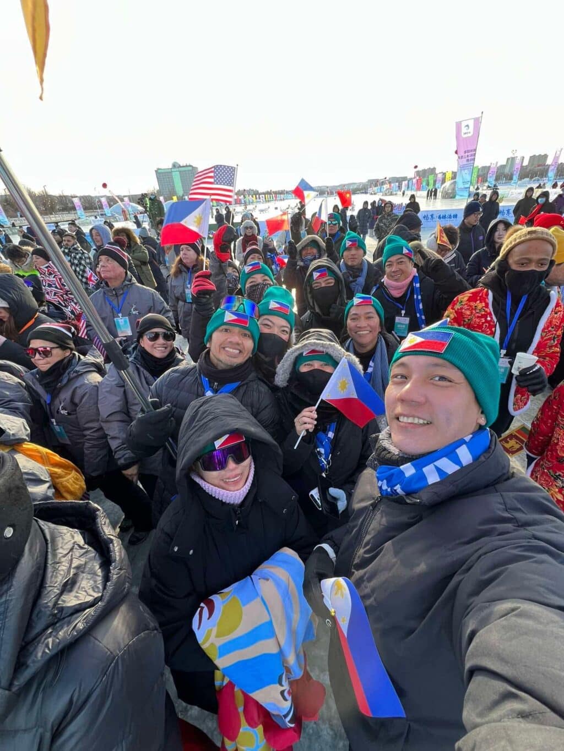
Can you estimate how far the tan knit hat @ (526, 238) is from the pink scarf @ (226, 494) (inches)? 57.6 in
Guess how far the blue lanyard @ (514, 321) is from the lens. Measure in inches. 61.3 in
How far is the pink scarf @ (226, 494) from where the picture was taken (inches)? 38.7 in
